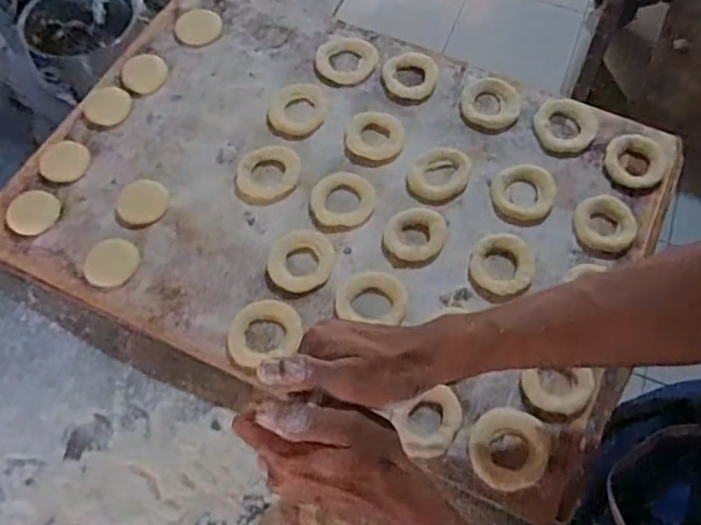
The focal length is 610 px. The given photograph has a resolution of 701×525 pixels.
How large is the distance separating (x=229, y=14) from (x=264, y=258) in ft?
1.084

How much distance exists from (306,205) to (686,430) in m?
0.385

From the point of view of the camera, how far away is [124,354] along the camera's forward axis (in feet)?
1.931

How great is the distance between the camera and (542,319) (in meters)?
0.402

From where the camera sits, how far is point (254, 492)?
1.734 ft

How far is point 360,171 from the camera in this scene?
2.024ft

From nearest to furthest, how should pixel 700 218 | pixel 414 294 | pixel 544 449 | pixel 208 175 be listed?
pixel 544 449
pixel 414 294
pixel 208 175
pixel 700 218

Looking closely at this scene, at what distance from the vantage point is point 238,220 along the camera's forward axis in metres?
0.607

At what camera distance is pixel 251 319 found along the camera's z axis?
1.831 feet

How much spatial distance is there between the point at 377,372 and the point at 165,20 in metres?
0.549

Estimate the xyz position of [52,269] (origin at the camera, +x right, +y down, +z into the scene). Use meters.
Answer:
(-0.282, 0.007, 0.597)

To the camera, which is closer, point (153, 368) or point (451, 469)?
point (451, 469)

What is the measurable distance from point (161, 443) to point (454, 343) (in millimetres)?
298

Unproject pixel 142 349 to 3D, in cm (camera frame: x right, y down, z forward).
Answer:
(-19.5, 8.2, 58.9)

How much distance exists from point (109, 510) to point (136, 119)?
39.0 cm

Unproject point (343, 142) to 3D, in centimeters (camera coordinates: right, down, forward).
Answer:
(-0.6, -12.5, 63.2)

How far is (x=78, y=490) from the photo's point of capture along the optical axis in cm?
53.5

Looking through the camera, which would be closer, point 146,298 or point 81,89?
point 146,298

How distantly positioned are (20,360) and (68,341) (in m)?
0.046

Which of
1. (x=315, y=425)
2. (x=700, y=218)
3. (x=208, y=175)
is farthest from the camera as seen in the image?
(x=700, y=218)

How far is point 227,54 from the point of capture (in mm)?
704

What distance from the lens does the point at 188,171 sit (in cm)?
63.4

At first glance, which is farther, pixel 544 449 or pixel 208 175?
pixel 208 175
